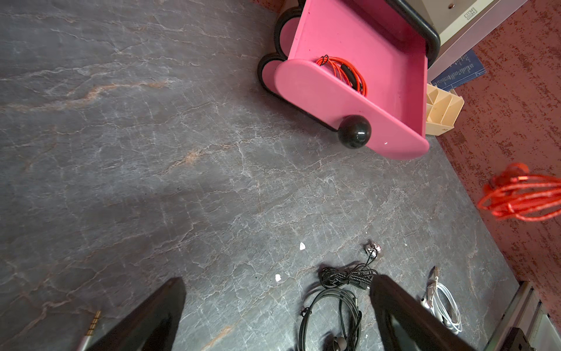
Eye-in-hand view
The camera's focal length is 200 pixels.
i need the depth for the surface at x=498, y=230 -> Depth: 55.5 centimeters.
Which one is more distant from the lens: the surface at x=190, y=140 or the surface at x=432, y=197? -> The surface at x=432, y=197 sits farther back.
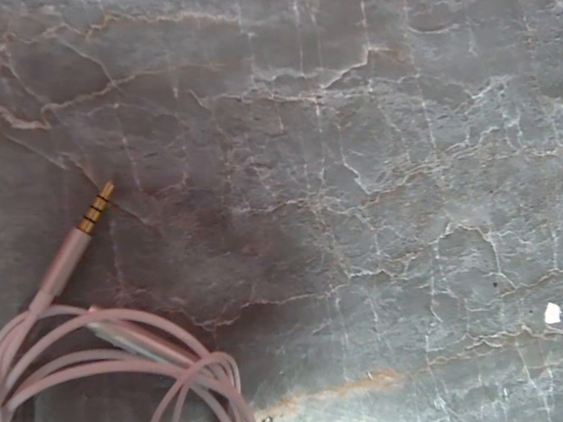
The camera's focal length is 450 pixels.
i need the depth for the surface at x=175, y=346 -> Depth: 12.1 centimeters.
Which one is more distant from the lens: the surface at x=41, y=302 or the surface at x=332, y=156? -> The surface at x=332, y=156 sits farther back.
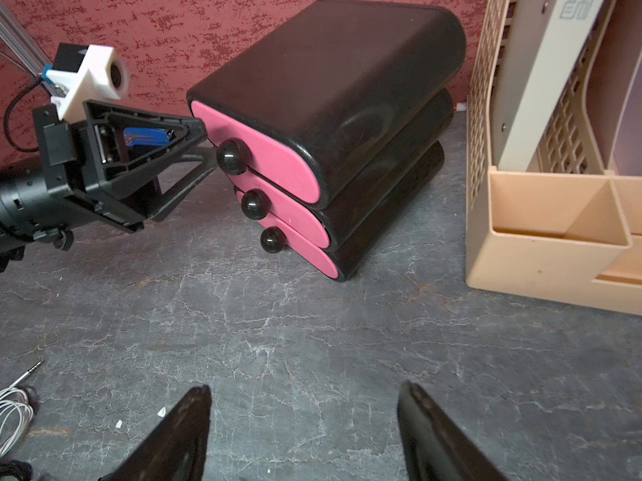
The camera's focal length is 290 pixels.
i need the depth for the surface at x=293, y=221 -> Depth: 28.2 centimeters.
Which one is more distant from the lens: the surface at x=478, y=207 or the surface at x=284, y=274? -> The surface at x=284, y=274 sits farther back.
